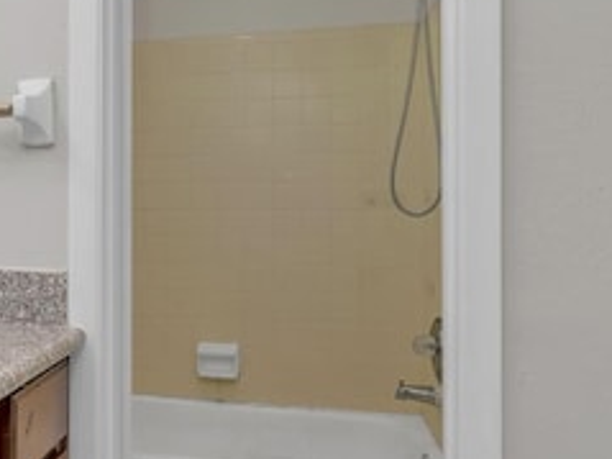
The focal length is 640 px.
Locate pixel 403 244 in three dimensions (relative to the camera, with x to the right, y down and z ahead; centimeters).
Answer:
(33, 6, 277)

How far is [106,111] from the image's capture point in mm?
1170

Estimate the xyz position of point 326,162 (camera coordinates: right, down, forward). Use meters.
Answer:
(0.04, -0.27, 2.79)

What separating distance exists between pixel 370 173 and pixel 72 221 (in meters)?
1.77

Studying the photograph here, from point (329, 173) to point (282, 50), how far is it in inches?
21.7

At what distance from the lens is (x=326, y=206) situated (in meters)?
2.78

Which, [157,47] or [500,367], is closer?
[500,367]

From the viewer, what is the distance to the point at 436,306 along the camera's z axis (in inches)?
101

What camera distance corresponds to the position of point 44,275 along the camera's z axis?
1.14m

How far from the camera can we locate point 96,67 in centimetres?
114

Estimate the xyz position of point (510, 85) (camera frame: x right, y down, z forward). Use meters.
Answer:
(0.30, -0.23, 1.19)

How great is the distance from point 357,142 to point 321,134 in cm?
14

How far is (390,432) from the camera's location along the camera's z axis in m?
2.65

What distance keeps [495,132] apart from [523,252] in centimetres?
20

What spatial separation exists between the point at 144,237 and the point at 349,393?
3.45 feet

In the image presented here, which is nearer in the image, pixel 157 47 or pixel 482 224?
pixel 482 224

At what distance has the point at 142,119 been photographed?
2780mm

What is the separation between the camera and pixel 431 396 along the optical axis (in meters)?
2.10

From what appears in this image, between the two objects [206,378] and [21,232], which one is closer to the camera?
[21,232]

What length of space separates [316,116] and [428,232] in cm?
64

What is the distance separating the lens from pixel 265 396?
9.01ft
